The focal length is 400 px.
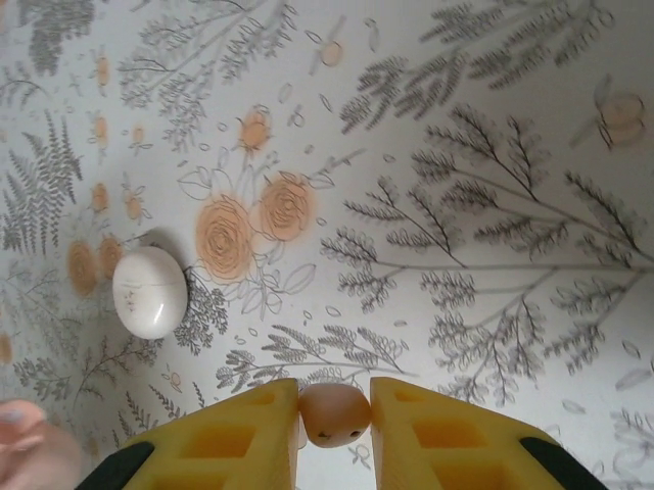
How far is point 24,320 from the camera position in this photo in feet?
1.111

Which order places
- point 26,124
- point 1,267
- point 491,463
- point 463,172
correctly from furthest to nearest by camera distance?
point 1,267 → point 26,124 → point 463,172 → point 491,463

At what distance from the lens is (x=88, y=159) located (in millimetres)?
260

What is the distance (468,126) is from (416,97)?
21 millimetres

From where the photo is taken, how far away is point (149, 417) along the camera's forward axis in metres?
0.244

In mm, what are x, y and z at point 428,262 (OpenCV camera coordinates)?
(34, 6, 140)

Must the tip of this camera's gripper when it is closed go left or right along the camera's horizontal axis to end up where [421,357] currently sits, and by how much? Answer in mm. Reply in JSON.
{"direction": "right", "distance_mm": 32}

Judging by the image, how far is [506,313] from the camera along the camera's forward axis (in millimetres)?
127

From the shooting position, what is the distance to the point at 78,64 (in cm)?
25.9

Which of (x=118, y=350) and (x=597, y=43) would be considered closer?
(x=597, y=43)

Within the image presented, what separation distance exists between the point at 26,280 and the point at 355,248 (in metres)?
0.319

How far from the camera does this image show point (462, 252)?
13.3 centimetres

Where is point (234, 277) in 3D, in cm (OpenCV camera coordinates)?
(-4.6, 1.6, 19.3)

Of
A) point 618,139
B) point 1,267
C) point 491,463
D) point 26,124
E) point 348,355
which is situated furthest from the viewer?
point 1,267

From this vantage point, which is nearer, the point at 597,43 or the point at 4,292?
the point at 597,43

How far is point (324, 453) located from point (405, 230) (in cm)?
10.4

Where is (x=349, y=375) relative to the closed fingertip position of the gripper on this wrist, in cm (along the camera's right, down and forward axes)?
(0.7, 1.7, 6.8)

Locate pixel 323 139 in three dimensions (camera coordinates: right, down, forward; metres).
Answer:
(-0.003, -0.042, 0.160)

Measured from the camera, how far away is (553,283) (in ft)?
0.390

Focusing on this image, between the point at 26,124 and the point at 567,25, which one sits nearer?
the point at 567,25

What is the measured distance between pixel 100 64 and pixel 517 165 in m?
0.250

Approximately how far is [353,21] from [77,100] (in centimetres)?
21.1

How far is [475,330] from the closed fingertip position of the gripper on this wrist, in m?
0.062

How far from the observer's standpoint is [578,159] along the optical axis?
113 mm

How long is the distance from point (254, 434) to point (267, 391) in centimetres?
1.5

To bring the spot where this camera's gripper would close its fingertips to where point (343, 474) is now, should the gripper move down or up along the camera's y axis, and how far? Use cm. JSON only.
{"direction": "down", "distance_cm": 6.1}

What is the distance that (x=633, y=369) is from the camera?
11.0cm
